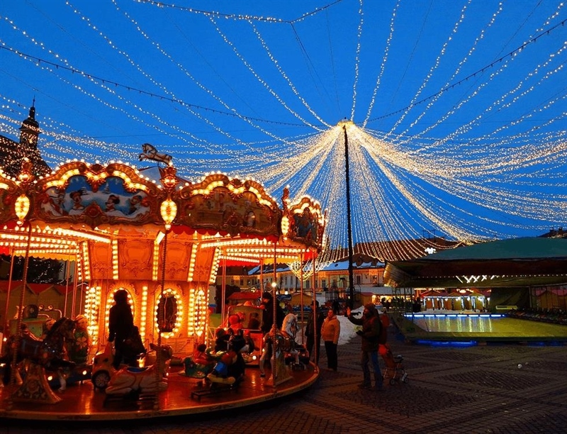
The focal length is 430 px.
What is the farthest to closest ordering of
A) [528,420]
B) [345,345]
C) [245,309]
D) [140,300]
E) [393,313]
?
1. [393,313]
2. [345,345]
3. [245,309]
4. [140,300]
5. [528,420]

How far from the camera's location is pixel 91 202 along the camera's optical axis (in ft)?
23.7

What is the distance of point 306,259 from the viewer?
13594mm

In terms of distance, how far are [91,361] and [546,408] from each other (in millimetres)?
8751

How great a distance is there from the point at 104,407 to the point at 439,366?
8398 mm

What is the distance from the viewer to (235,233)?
318 inches

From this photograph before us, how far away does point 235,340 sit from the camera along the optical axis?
8.40 m

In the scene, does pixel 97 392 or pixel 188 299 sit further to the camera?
pixel 188 299

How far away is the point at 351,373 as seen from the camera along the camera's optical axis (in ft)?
33.6

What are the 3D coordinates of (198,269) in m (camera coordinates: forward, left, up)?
(11.25, 2.22, -1.37)

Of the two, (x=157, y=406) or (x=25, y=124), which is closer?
(x=157, y=406)

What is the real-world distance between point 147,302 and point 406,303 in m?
17.0

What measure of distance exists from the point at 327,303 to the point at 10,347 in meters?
22.1

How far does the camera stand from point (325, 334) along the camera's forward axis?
33.4 ft

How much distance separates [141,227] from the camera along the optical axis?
820cm

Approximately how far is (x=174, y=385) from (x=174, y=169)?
388 centimetres

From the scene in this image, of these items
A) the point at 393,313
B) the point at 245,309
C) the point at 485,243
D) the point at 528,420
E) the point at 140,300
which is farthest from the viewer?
the point at 393,313

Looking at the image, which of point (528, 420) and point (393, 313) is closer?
point (528, 420)

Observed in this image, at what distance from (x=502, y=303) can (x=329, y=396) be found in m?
24.7

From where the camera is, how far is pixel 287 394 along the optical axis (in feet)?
23.9

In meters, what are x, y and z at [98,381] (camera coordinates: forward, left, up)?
(7.15, 3.05, -2.71)

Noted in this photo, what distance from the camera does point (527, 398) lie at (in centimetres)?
749

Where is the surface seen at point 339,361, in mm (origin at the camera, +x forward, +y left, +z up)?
(12484, -1605, -4162)
